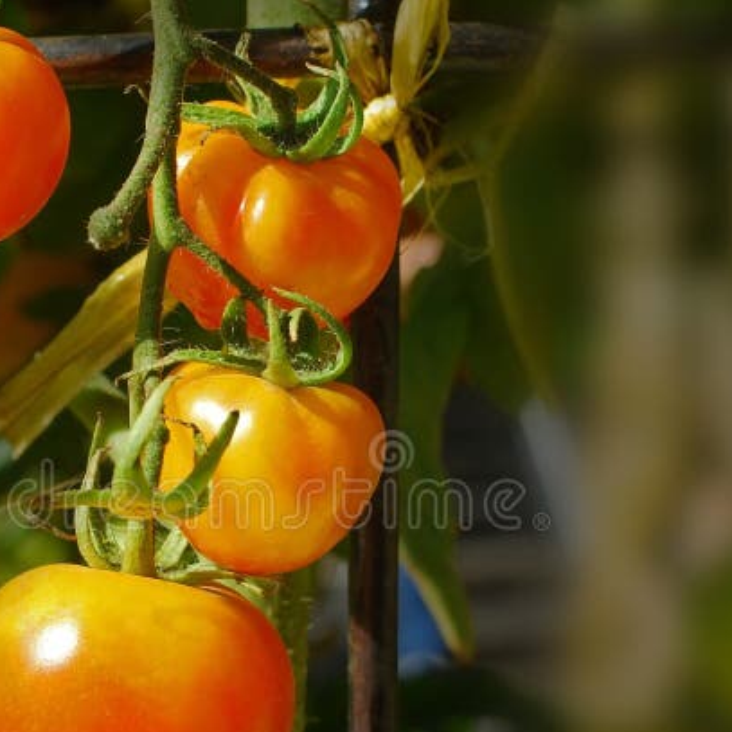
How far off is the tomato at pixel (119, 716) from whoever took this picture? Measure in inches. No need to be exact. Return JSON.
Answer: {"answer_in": 13}
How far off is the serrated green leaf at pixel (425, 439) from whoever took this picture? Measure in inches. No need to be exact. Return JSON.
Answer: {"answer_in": 17}
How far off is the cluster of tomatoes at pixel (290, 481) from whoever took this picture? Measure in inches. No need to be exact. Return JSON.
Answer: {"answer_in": 13}
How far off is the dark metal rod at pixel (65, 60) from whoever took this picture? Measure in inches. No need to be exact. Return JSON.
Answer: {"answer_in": 15}
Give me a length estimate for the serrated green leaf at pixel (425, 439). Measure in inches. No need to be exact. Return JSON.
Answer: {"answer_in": 3}
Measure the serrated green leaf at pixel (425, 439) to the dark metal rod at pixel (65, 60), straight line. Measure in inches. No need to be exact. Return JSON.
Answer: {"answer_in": 4}
